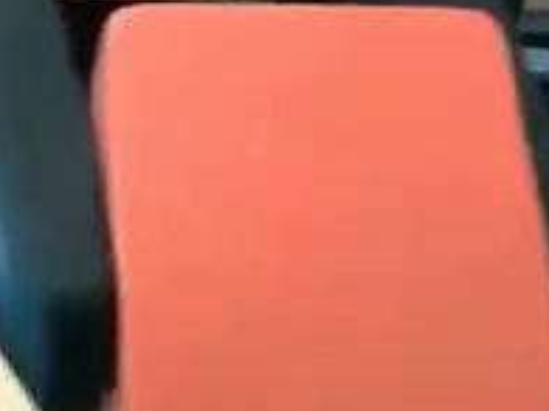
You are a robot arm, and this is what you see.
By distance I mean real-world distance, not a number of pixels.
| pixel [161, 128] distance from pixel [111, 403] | 1.9cm |
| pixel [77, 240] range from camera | 6.0cm |
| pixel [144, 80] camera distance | 6.4cm |
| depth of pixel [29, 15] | 7.5cm |
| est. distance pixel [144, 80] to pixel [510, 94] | 2.7cm |
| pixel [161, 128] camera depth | 6.2cm |
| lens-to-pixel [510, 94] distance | 7.1cm |
